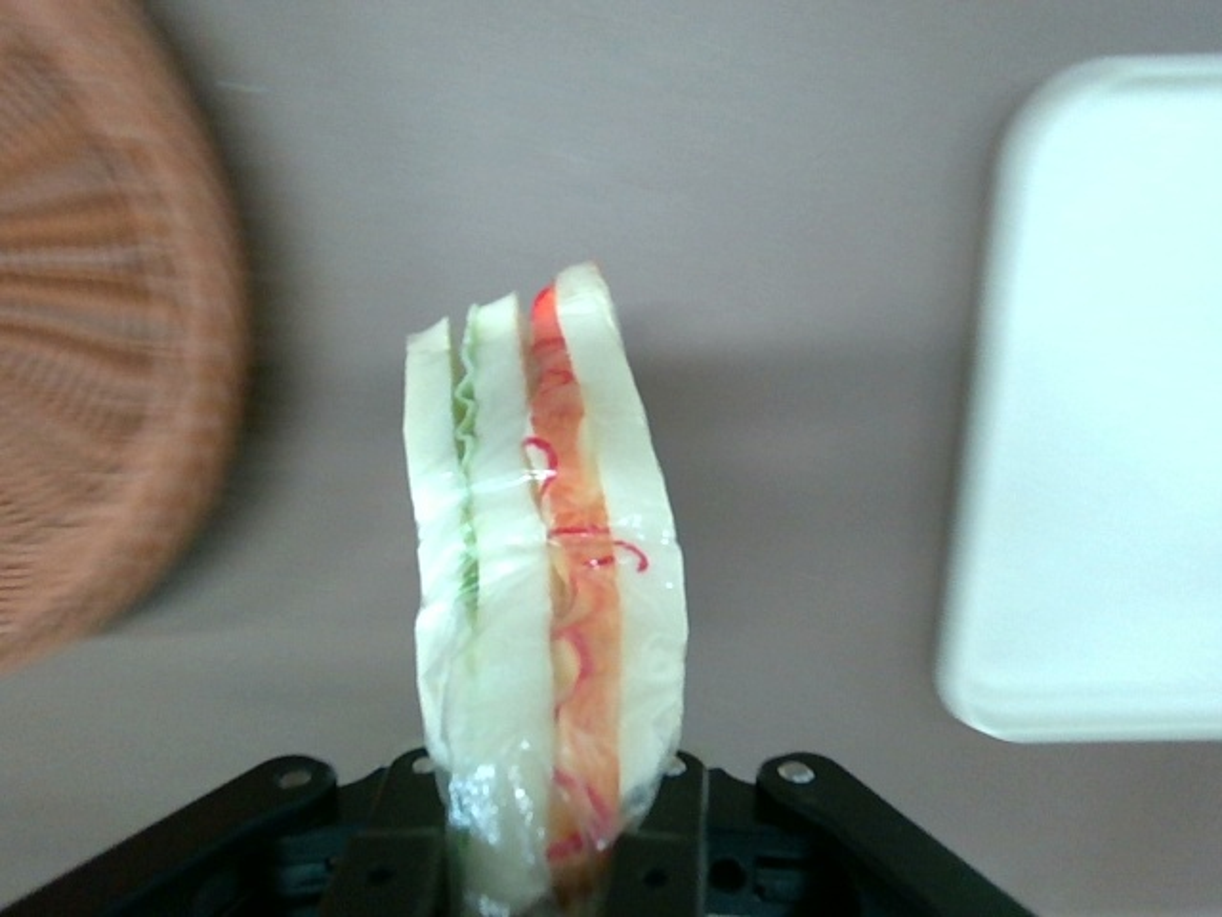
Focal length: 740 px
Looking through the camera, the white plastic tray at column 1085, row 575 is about 31.1 cm away.
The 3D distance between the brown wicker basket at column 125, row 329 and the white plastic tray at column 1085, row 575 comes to 39.2 cm.
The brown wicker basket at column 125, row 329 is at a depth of 26.8 cm.
